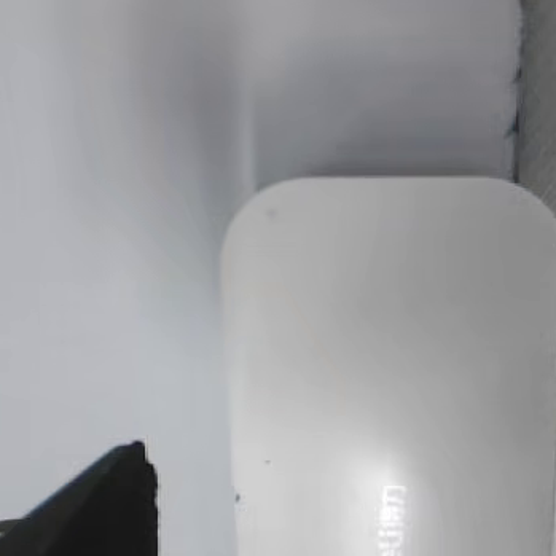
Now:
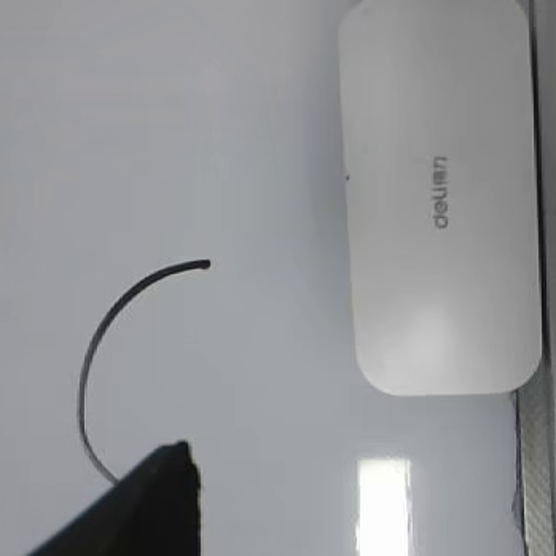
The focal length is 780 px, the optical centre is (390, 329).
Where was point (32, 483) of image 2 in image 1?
out of view
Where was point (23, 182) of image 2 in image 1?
out of view
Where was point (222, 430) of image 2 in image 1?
out of view
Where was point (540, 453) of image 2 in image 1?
out of view
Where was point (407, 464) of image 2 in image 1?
out of view
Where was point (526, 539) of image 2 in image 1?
out of view
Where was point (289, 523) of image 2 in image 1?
out of view
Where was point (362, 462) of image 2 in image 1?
out of view
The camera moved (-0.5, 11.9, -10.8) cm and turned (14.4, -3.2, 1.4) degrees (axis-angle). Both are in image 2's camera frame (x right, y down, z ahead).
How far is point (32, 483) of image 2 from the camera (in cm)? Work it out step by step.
In image 1: out of view, so can't triangulate
Depth by eye ≈ 30.5 cm
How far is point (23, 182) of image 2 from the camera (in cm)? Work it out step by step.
In image 1: out of view, so can't triangulate
Depth by eye ≈ 29.7 cm
